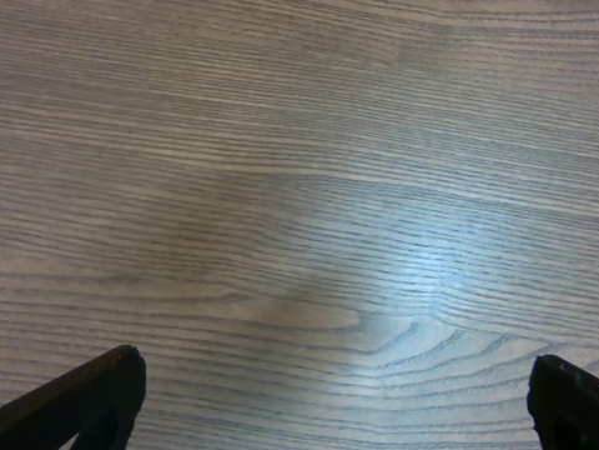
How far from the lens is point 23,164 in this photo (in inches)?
11.39

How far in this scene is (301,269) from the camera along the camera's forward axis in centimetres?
27.3

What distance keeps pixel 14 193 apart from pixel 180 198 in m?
0.110

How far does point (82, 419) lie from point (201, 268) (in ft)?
0.657

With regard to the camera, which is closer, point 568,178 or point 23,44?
point 568,178

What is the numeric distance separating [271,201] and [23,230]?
0.541ft

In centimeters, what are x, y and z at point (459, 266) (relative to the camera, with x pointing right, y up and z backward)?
(10.9, -2.8, -26.7)

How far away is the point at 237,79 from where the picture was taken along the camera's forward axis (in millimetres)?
287

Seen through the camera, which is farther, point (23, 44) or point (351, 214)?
point (23, 44)

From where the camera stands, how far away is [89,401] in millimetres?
79

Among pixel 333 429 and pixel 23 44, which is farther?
pixel 23 44

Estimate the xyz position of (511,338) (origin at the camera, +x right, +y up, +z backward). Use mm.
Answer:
(143, -77, -261)

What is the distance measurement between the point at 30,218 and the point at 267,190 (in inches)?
6.21

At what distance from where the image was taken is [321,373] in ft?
0.873

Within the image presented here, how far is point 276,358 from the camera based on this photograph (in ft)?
0.881

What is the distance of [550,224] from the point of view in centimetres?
26.6

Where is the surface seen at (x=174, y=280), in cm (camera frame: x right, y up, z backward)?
(-8.2, -3.7, -27.7)

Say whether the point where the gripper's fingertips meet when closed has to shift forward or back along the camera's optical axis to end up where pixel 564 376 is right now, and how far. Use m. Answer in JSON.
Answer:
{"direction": "back", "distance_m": 0.018}

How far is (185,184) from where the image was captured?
282mm

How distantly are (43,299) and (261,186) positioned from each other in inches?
6.29

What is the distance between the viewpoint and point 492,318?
10.34 inches

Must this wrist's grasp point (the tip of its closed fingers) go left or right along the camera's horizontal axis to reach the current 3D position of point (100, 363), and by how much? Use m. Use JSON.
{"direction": "left", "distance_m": 0.048}

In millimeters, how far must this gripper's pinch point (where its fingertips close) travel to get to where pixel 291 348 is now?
180

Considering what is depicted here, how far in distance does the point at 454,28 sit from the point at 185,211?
0.756ft

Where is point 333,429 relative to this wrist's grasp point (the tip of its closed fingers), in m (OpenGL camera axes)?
(0.014, -0.099, -0.168)
